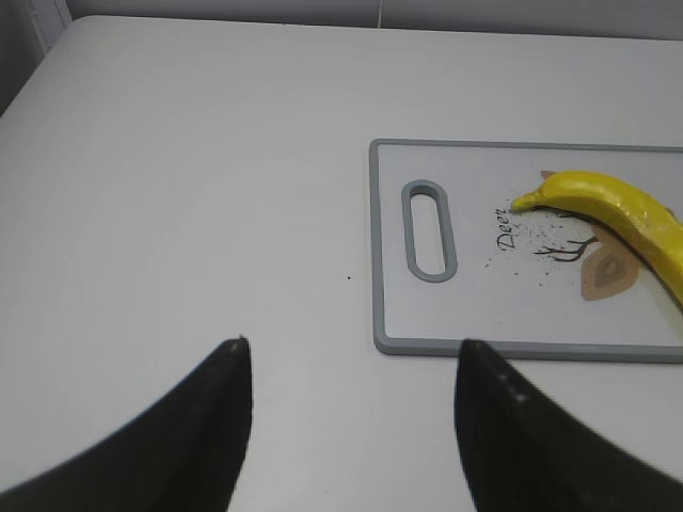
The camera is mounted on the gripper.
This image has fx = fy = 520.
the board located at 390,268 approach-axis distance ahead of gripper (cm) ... 27.9
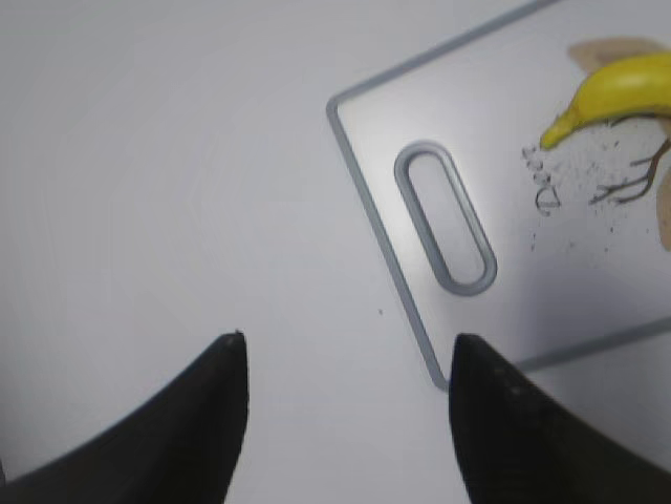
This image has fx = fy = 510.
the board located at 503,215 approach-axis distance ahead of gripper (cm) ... 21.8
